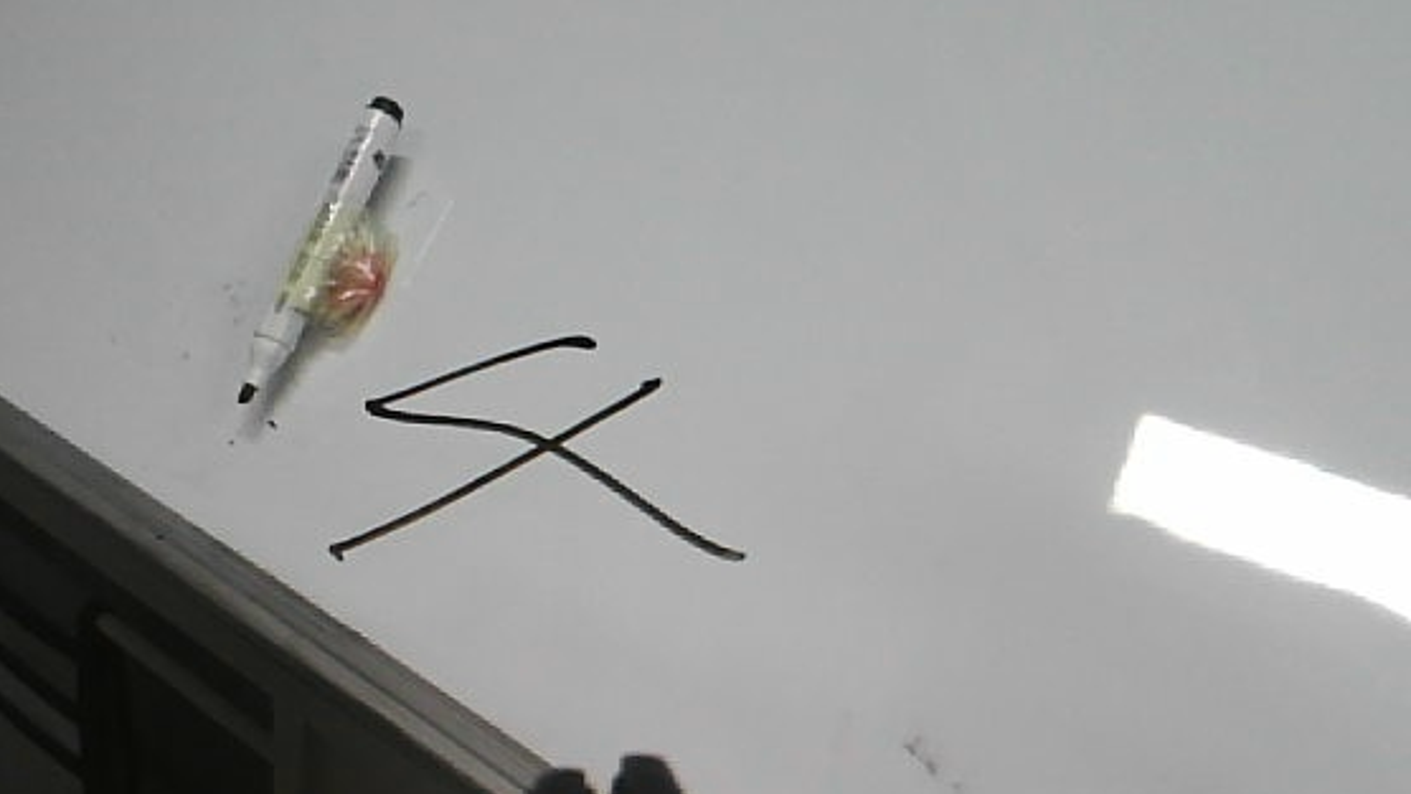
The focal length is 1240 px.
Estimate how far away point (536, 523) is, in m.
0.406
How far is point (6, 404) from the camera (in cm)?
51.6
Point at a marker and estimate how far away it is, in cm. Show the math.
Location: (364, 158)
Endpoints: (245, 401), (393, 101)
Size in the image = √((393 − 245)² + (401 − 101)²) = 335 px
Real size ≈ 12.9 cm
Distance = focal length × real size / size in the image = 1240 × 12.9 / 335 = 47.7 cm
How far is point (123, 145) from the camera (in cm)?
55.5
